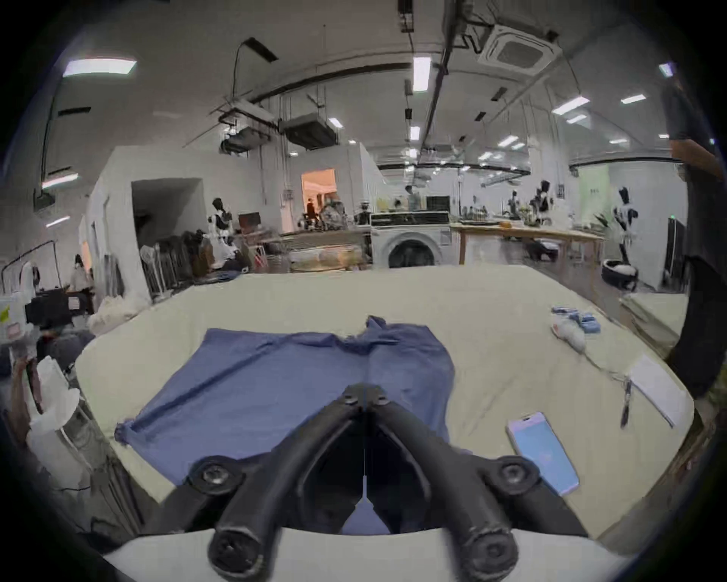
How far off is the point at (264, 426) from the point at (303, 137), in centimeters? About 641.3 cm.
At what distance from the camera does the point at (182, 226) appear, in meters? About 4.201 m.
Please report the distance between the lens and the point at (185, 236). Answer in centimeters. About 380.4 cm.
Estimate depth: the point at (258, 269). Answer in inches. About 166.2 in.
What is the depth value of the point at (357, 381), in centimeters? About 38.9 cm.
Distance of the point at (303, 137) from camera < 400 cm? No.
